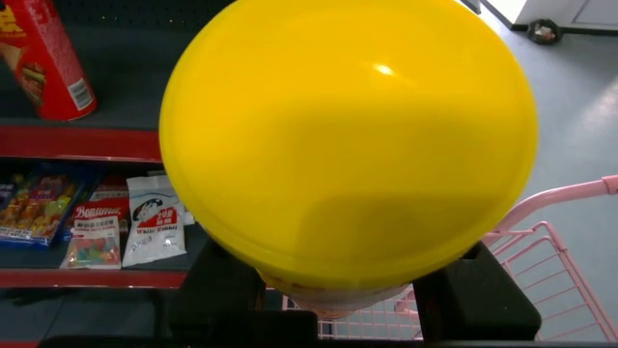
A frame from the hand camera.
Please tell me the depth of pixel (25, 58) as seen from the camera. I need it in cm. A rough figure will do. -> 32 centimeters.
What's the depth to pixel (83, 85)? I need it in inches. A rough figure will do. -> 15 inches.
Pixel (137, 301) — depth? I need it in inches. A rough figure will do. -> 41 inches.
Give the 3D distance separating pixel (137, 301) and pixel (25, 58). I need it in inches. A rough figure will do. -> 36 inches.
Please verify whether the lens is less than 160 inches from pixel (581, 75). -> Yes.
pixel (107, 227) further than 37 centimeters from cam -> Yes.
